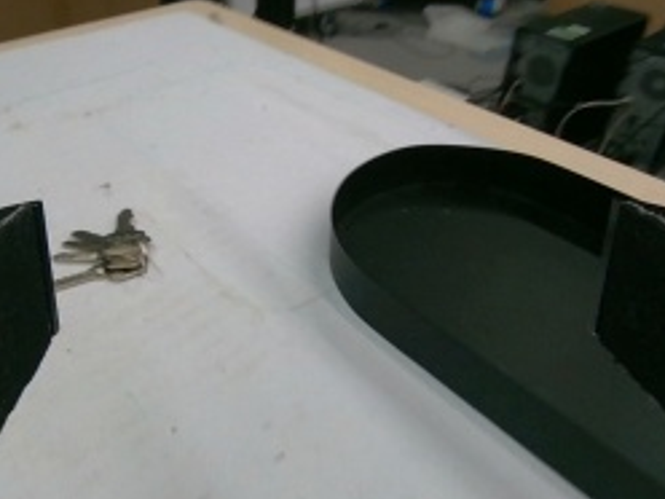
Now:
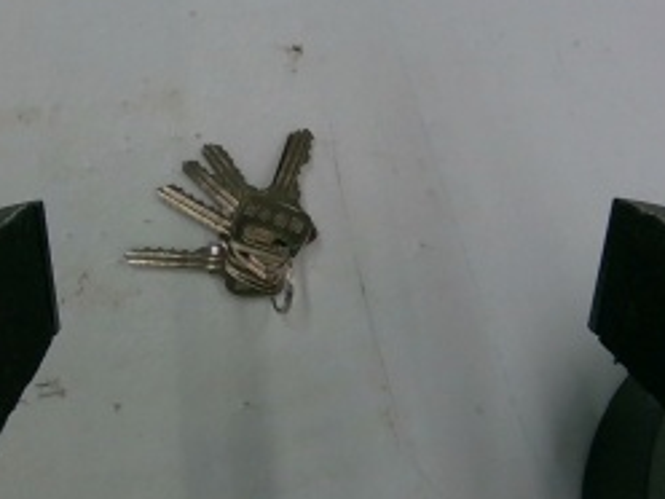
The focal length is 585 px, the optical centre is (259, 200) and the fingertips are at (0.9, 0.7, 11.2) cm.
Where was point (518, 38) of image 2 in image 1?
[221, 148]
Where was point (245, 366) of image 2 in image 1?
[136, 304]
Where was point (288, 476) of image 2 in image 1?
[182, 336]
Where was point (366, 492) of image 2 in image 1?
[228, 325]
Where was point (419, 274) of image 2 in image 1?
[213, 239]
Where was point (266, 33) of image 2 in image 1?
[87, 184]
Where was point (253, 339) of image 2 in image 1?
[136, 292]
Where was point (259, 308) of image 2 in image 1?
[133, 281]
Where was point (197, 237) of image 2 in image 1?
[84, 267]
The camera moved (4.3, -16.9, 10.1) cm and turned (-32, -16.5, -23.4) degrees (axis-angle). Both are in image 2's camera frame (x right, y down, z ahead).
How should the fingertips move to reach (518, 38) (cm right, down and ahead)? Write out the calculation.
Same point in image 1: (221, 148)
Lens distortion: small
With the camera's turn undone = (221, 148) rotated by (32, 16.5, 23.4) degrees = (516, -217)
Shift in y = -217 - 38 = -255 px
Pixels from centre = -217 - 200 = -417 px
Depth = (focal length * move down - pixels from centre * move ahead) / shift = (585 * (-16.9) - (-417) * 10.1) / (-255) = (-9886.5 - (-4211.7)) / (-255) = -5674.8 / (-255) = 22.3 cm
Right of the camera = (x - centre x) * depth / focal length = (518 - 259) * 22.3 / 585 = 9.9 cm
Down from the camera = (y - centre y) * depth / focal length = (38 - 200) * 22.3 / 585 = -6.2 cm
From the fingertips = (right, down, depth) - fingertips = (9.9, -6.2, 22.3) - (0.9, 0.7, 11.2) = (9.0, -6.9, 11.1) cm
Would the fingertips close on that exact spot? no
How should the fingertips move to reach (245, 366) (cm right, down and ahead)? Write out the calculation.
Same point in image 1: (136, 304)
Lens distortion: small
With the camera's turn undone = (136, 304) rotated by (32, 16.5, 23.4) degrees = (341, -53)
Shift in y = -53 - 366 = -419 px
Pixels from centre = -53 - 200 = -253 px
Depth = (focal length * move down - pixels from centre * move ahead) / shift = (585 * (-16.9) - (-253) * 10.1) / (-419) = (-9886.5 - (-2555.3)) / (-419) = -7331.2 / (-419) = 17.5 cm
Right of the camera = (x - centre x) * depth / focal length = (245 - 259) * 17.5 / 585 = -0.4 cm
Down from the camera = (y - centre y) * depth / focal length = (366 - 200) * 17.5 / 585 = 5.0 cm
From the fingertips = (right, down, depth) - fingertips = (-0.4, 5.0, 17.5) - (0.9, 0.7, 11.2) = (-1.3, 4.3, 6.3) cm
Would the fingertips close on that exact spot? no
